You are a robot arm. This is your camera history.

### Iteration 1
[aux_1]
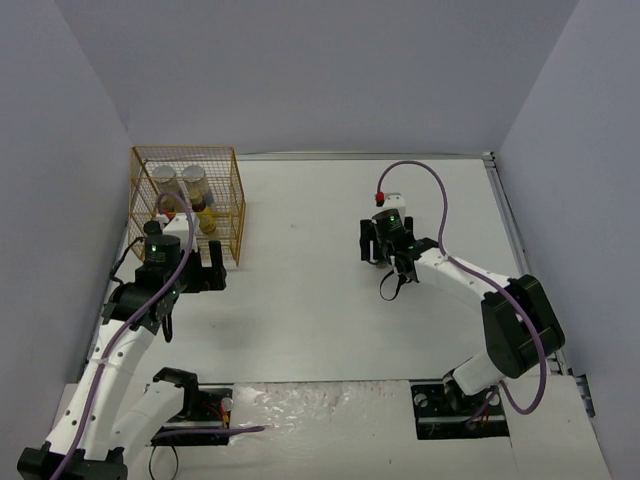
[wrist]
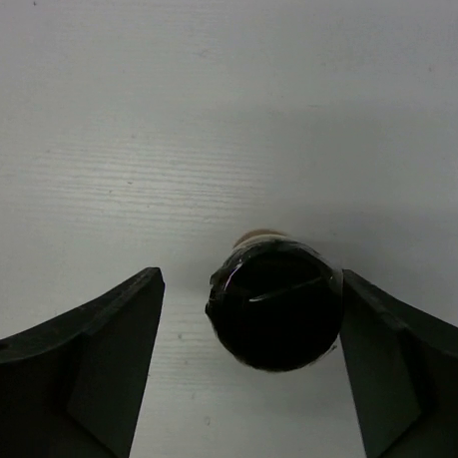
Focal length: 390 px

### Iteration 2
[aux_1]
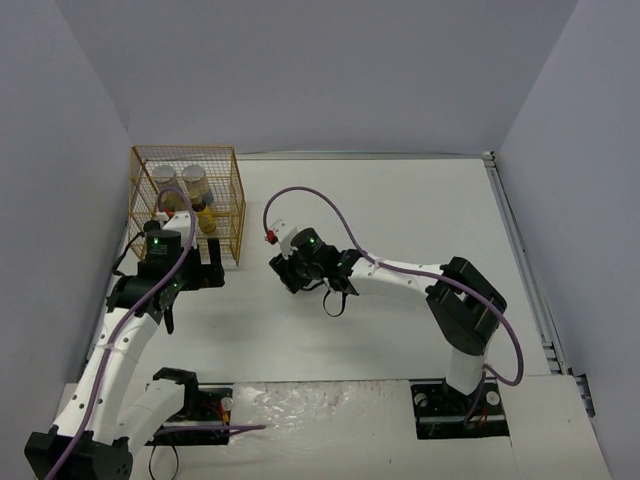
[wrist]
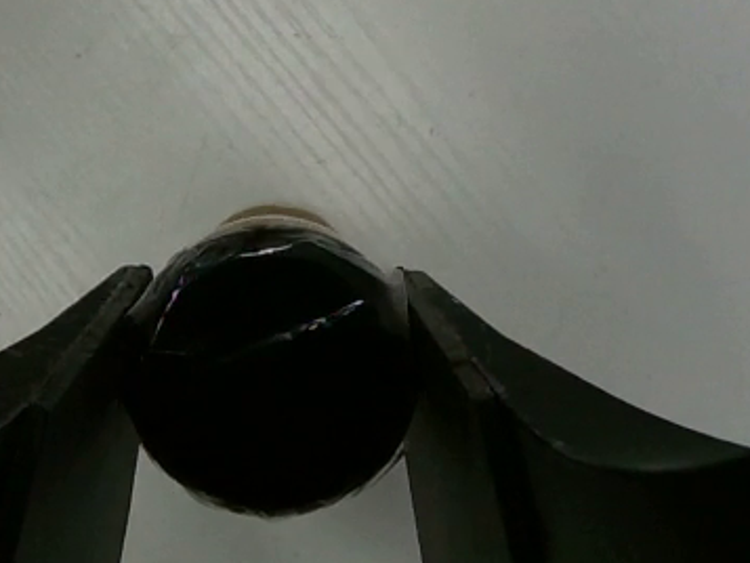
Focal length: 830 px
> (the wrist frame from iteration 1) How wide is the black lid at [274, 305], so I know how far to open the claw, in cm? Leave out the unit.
4.0
